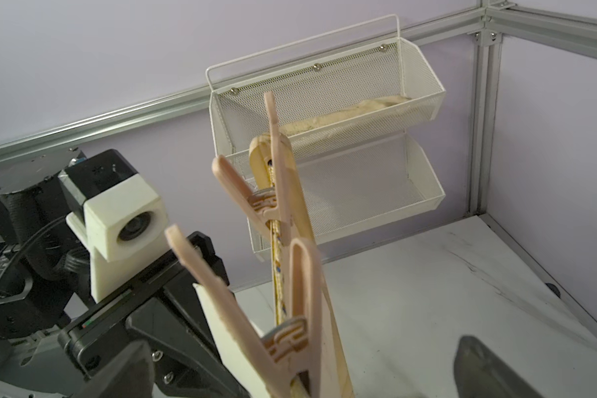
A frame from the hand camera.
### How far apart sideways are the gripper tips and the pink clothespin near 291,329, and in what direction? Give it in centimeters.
left 0.3 centimetres

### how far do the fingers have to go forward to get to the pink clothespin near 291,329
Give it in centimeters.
~1.0 centimetres

